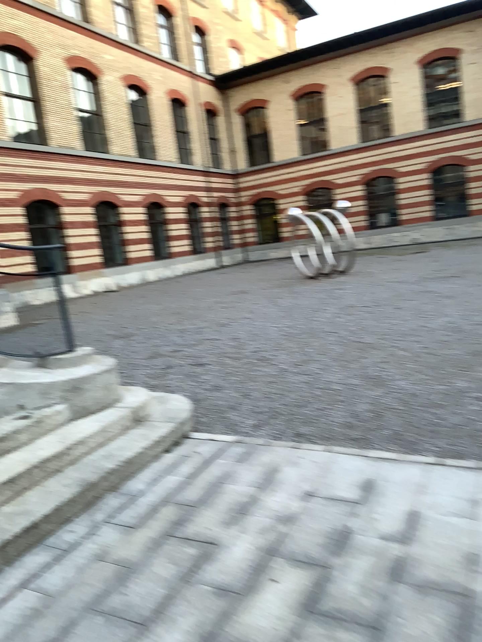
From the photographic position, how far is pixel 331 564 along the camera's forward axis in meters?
2.45

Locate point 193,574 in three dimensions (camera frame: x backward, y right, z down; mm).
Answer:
(-2486, -217, 1216)

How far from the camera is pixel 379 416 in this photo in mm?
4273

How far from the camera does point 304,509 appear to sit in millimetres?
2957

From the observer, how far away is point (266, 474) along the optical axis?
342cm

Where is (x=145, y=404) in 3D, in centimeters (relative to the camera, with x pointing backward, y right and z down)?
(-431, -76, 73)

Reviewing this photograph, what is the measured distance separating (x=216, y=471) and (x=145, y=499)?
20.0 inches

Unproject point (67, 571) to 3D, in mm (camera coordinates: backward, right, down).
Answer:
(-2598, -839, 1258)

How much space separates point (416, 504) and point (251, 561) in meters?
0.98

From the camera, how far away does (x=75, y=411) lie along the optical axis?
3.97 metres

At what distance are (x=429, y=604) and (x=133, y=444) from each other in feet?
7.38

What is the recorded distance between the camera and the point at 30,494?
314 centimetres

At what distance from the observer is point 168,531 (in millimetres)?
2875

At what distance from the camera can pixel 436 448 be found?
3584 mm

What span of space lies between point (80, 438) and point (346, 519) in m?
1.85

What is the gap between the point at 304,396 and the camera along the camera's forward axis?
4875mm
